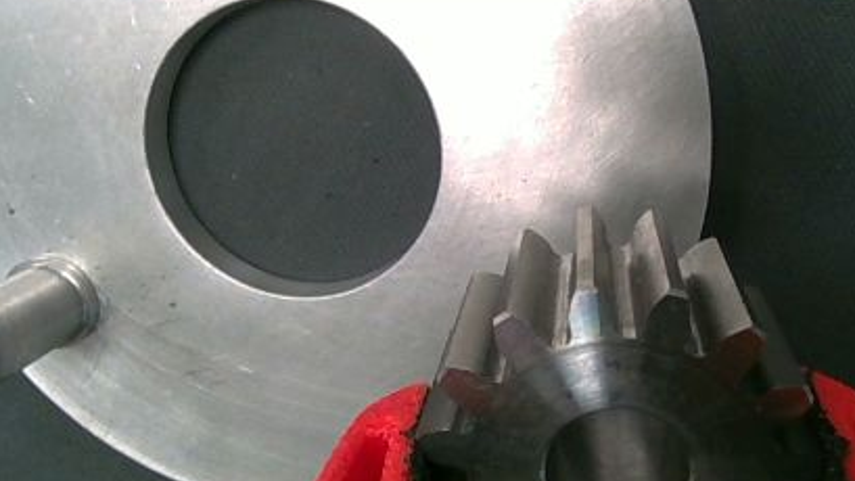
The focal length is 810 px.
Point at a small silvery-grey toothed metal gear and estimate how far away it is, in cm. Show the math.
Location: (609, 427)
Edge pixels: (425, 409), (807, 409)
Apparent size = 807 - 425 = 382 px
Real size ~ 3.8 cm
Depth = focal length * real size / apparent size = 810 * 3.8 / 382 = 8.1 cm
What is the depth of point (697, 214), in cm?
12.7
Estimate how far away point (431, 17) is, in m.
0.123
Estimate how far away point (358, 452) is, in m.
0.080
